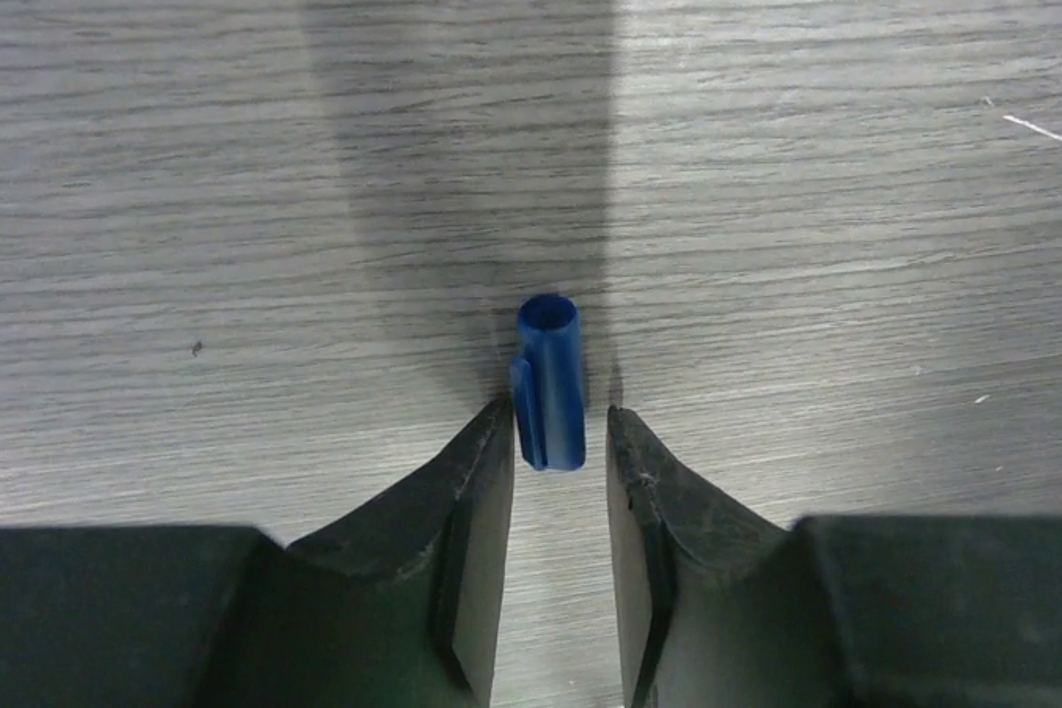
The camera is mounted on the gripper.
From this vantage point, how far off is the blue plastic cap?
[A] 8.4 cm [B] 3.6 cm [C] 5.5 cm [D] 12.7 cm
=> D
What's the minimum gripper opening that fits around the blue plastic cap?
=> 1.4 cm
